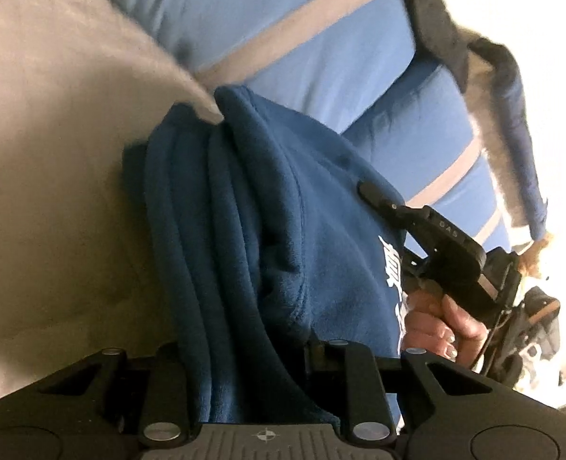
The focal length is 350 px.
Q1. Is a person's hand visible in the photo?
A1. Yes, part of a hand can be seen on the right side.

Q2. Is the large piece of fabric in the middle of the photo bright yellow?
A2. No, it's dark blue.

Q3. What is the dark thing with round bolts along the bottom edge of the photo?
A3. The gripper

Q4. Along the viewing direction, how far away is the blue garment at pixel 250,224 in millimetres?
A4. 119

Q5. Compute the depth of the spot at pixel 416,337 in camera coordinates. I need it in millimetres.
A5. 310

